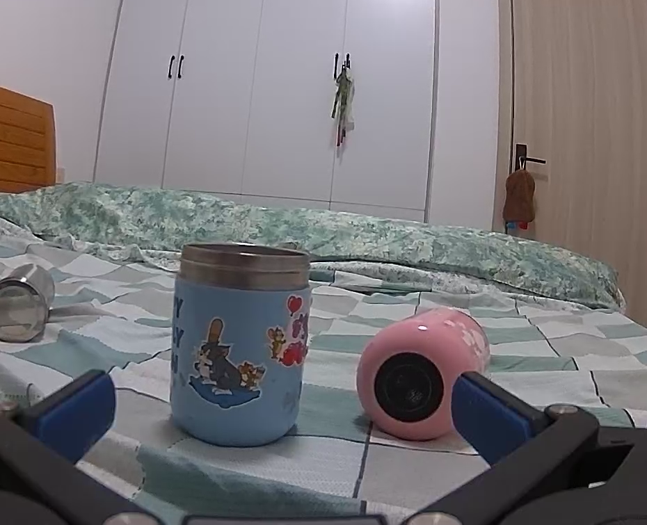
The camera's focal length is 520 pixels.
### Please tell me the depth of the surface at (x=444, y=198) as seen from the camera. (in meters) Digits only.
2.254

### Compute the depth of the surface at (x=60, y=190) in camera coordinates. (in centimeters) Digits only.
144.2

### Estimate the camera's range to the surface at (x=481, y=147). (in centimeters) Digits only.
221.6

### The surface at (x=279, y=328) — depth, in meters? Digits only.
0.282

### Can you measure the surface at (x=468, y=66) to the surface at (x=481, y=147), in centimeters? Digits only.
38.6

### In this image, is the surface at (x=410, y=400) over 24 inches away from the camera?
no

